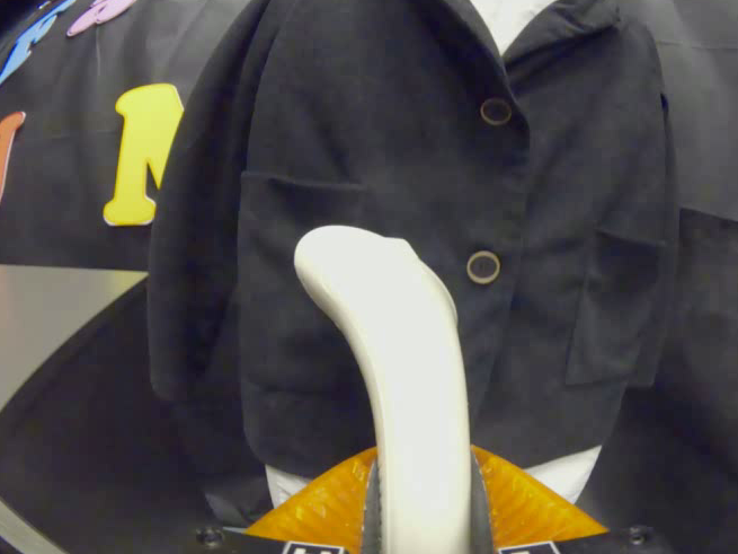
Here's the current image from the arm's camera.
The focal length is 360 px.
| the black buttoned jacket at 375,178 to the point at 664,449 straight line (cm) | 56.0 |
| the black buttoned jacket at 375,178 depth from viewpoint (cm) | 18.3 |
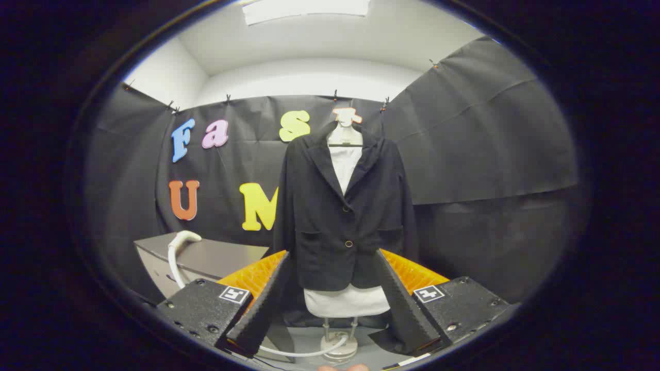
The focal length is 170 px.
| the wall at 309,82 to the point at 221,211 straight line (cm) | 117.4 |
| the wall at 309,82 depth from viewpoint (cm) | 99.7 |
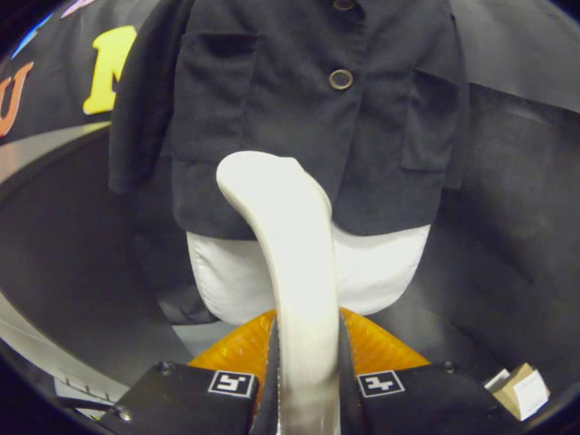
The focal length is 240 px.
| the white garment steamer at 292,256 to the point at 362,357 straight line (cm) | 6.3 |
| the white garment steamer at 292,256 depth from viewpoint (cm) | 11.4 |
